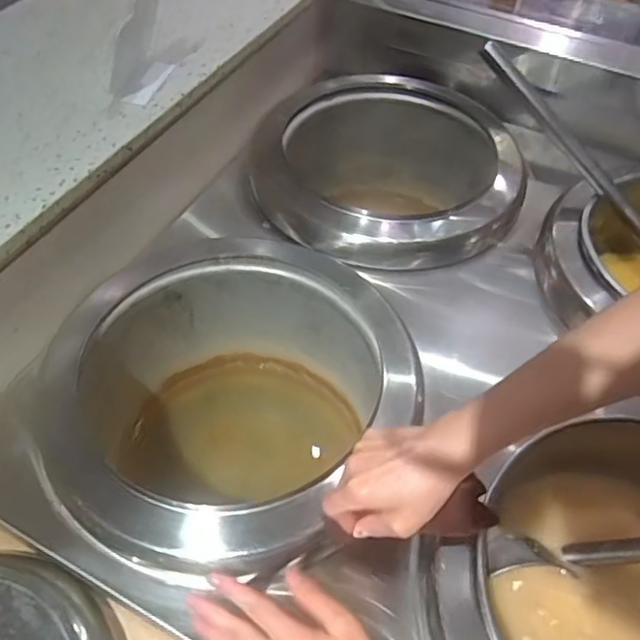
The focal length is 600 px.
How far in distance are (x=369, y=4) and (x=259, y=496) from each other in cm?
67.3

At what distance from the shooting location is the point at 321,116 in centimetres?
86.0

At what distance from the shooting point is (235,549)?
461 mm

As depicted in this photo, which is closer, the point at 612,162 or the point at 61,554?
the point at 61,554

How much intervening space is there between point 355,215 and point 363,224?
0.052 feet

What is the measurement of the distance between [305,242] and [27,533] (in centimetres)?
40.9

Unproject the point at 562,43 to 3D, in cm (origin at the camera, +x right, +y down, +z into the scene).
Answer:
(32.3, -36.9, 79.6)

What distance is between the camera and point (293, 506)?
0.48 meters

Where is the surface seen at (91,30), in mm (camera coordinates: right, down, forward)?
(-269, -341, 702)

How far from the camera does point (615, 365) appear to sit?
37.4 centimetres

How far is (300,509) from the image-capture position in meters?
0.48

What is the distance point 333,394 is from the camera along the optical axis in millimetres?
741

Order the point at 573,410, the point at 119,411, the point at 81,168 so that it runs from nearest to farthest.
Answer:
the point at 573,410 → the point at 81,168 → the point at 119,411

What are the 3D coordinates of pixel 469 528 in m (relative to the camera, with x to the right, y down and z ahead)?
(0.115, 0.161, 0.460)

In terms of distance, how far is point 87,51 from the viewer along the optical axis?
26.82 inches

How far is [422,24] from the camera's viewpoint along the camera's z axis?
31.89 inches

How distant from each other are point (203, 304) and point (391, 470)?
338mm

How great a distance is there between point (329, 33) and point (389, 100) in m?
0.14

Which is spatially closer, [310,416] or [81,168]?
[81,168]

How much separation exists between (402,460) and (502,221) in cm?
41.7

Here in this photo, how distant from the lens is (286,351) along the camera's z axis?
0.74 m

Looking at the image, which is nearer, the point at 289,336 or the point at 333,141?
the point at 289,336

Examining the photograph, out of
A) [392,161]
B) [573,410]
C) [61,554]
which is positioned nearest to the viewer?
[573,410]
